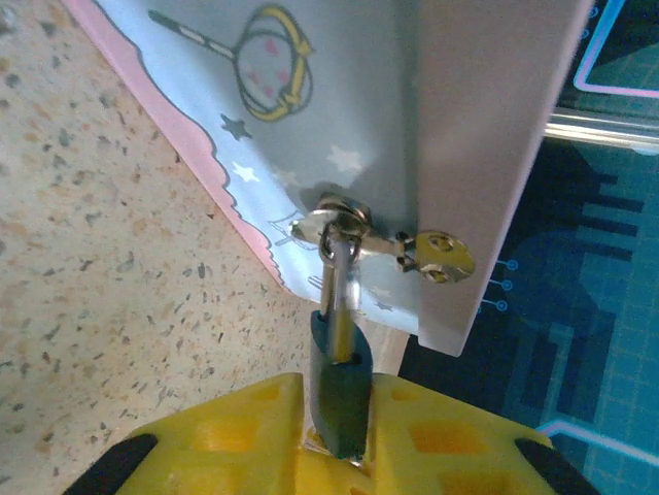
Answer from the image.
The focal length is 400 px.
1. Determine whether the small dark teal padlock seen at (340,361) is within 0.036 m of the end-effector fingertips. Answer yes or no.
yes
